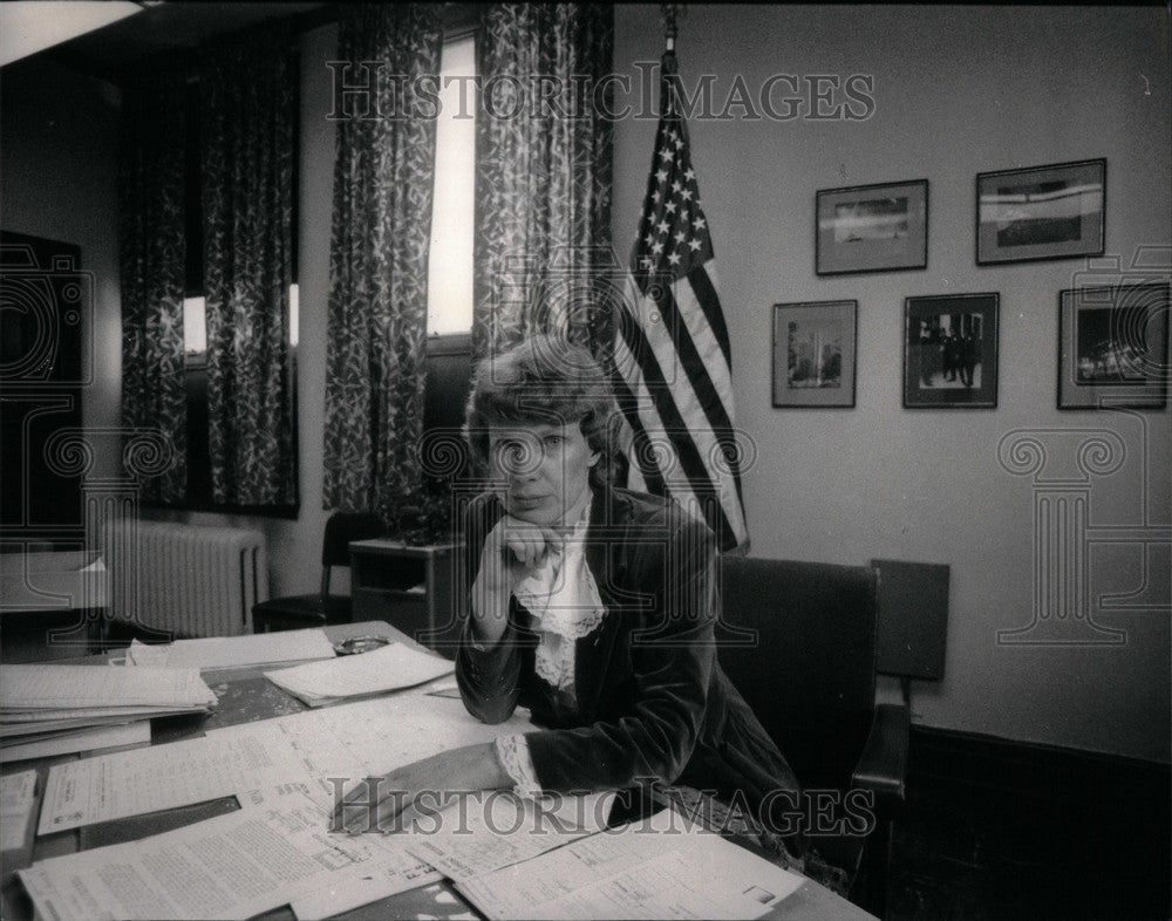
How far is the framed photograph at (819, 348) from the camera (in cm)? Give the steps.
Opposite edges: (814, 301), (814, 409)
True size: about 37.2 cm
Apparent size = 409 - 301 = 108 px
Focal length: about 730 px
Distance from the camera = focal length * true size / apparent size = 730 * 37.2 / 108 = 251.4 cm
